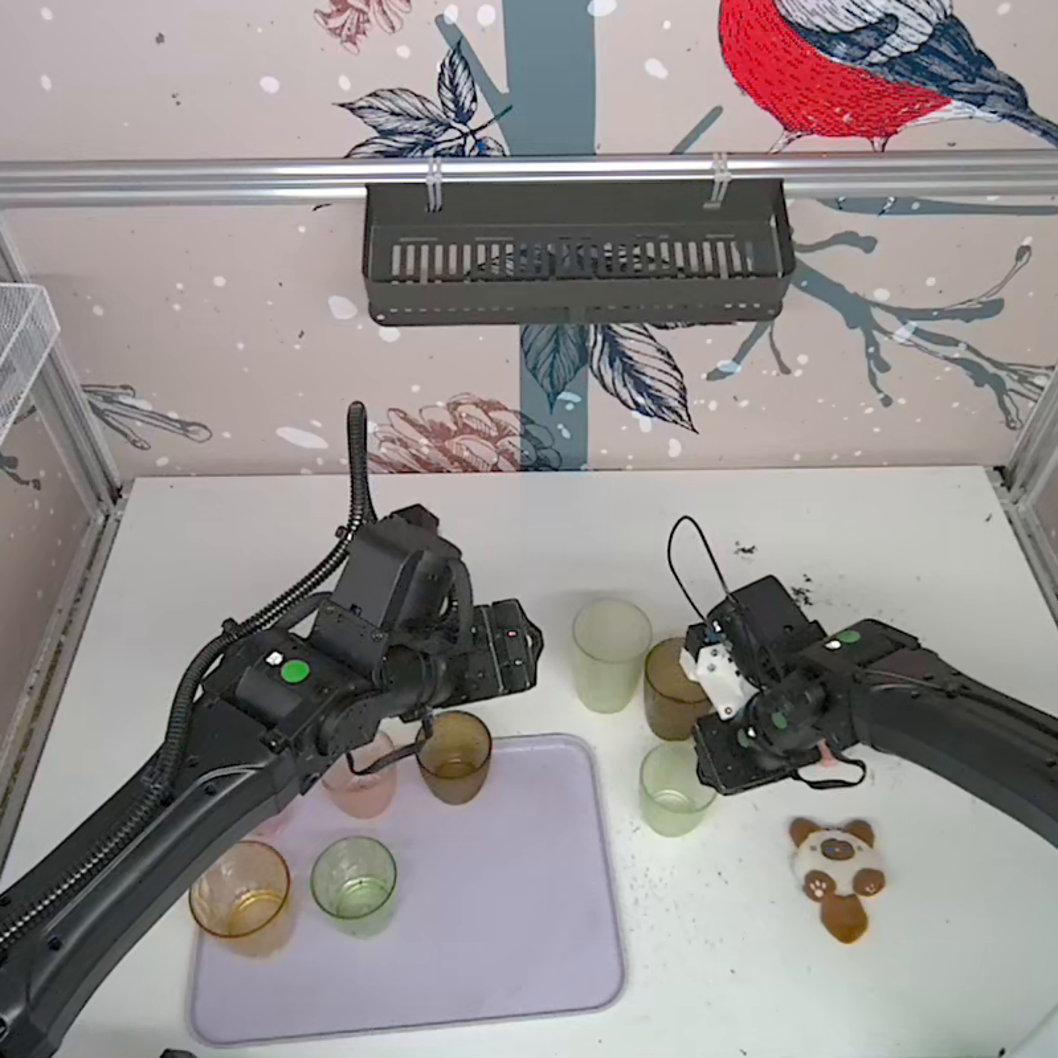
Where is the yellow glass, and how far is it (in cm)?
(240, 894), 87.7 cm
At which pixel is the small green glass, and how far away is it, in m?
(352, 877), 0.885 m
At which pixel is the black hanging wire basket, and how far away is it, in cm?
(721, 253), 95.2 cm
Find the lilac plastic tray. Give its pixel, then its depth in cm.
(507, 901), 88.6 cm
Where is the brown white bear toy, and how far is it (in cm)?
(840, 866), 87.6 cm
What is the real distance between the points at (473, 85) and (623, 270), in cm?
25.7
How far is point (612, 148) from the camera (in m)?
0.954
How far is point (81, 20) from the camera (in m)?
0.863
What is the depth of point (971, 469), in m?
1.237
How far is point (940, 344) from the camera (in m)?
1.128
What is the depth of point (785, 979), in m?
0.852
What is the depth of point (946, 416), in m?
1.200
